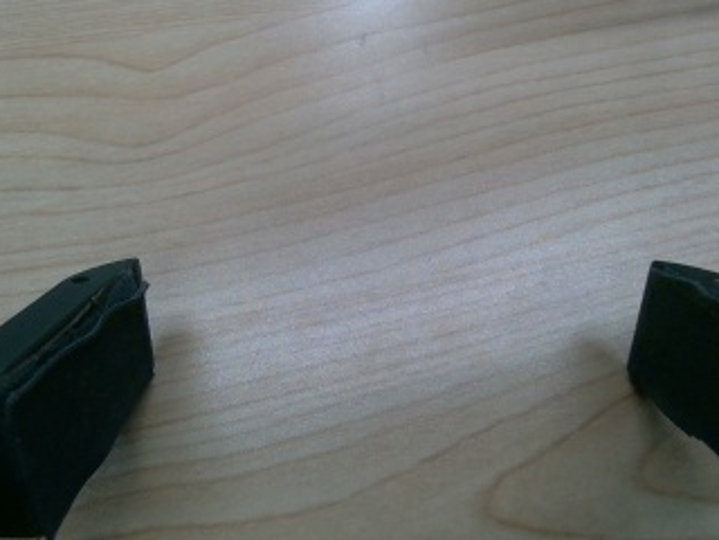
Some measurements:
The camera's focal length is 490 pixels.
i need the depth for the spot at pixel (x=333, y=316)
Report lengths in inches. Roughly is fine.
4 inches
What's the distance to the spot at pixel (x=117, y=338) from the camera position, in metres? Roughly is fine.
0.07 metres
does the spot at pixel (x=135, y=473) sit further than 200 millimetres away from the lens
no
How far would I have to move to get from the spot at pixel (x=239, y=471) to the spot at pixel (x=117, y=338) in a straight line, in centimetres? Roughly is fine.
4 centimetres
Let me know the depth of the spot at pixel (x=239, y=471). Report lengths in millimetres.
91 millimetres
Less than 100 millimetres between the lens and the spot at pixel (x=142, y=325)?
yes
